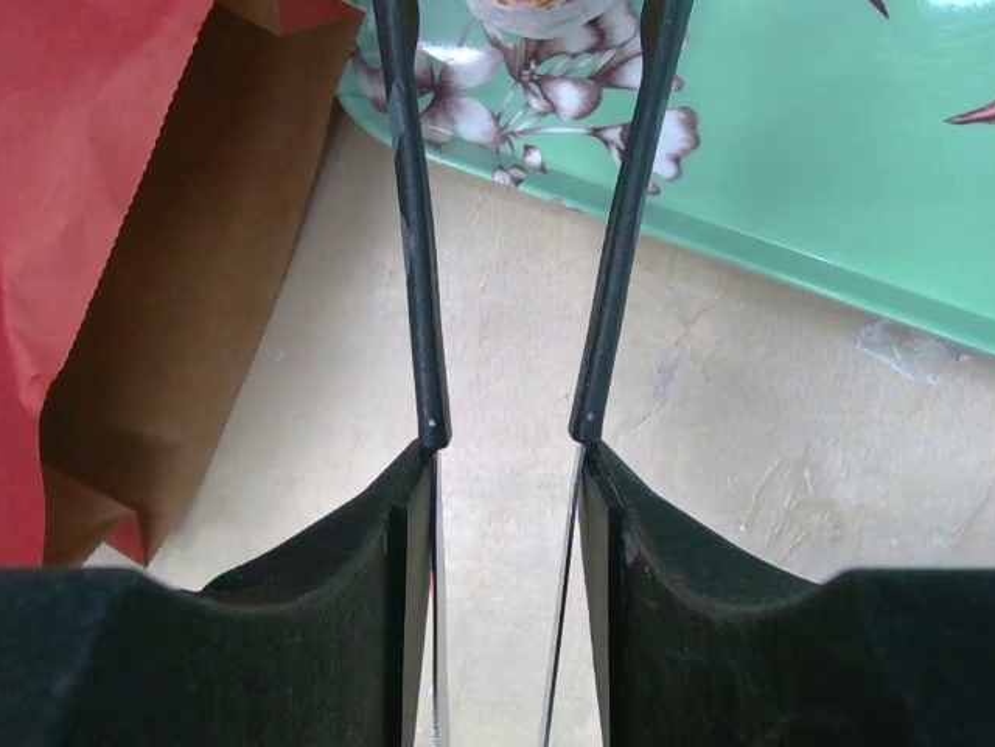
Query: What distance is the red paper at [11, 92] from the robot's fingertips in millimeters?
Result: Around 163 mm, I'd say.
Query: Ignoring left-right and up-down, how far ahead of the fingers along the tool axis is the tray at [972, 224] in millimeters?
Result: 92 mm.
Query: What's the left-right separation from the fingertips to the tray at [972, 224] in millimeters?
Result: Best guess: 149 mm right.
